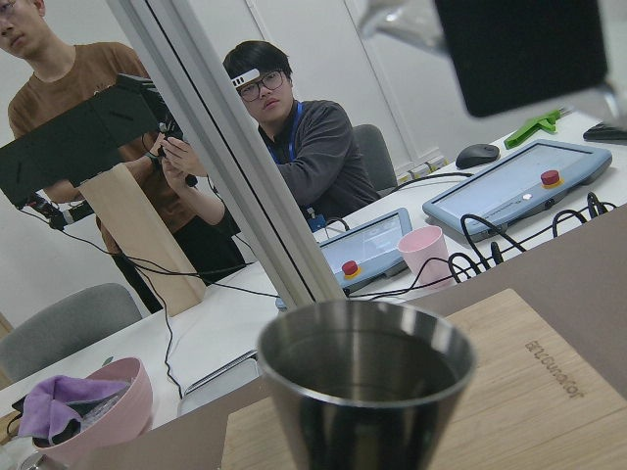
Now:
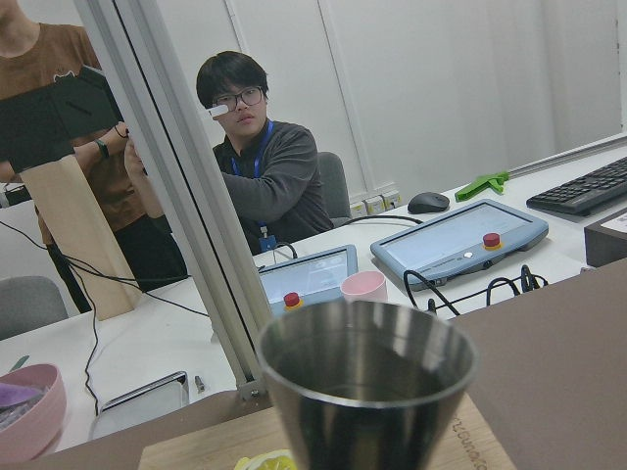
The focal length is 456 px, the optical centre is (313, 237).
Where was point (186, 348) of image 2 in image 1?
[255, 329]
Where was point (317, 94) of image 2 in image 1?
[347, 70]
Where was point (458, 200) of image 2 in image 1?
[508, 147]
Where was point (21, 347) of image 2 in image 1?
[104, 349]
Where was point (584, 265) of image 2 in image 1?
out of view
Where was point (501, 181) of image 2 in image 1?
[552, 120]
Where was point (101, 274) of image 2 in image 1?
[166, 271]
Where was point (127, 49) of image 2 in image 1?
[156, 28]
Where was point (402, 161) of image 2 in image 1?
[443, 123]
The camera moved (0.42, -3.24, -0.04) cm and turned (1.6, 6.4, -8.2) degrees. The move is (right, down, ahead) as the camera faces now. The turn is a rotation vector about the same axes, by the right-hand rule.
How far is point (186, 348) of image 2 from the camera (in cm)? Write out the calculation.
Same point in image 1: (255, 329)
Lens distortion: small
Corrected for the turn = (255, 329) rotated by (-1.6, -6.4, 8.2) degrees = (188, 331)
Shift in y = 331 - 348 = -17 px
Pixels from centre = 331 - 237 = 94 px
Depth = (focal length * move down - pixels from centre * move ahead) / shift = (456 * (-3.24) - 94 * (-0.04)) / (-17) = (-1477.44 - (-3.76)) / (-17) = -1473.68 / (-17) = 86.7 cm
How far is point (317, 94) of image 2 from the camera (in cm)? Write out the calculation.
Same point in image 1: (347, 70)
Lens distortion: small
Corrected for the turn = (347, 70) rotated by (-1.6, -6.4, 8.2) degrees = (318, 88)
Shift in y = 88 - 94 = -6 px, too small to triangulate
Depth by eye ≈ 228.5 cm
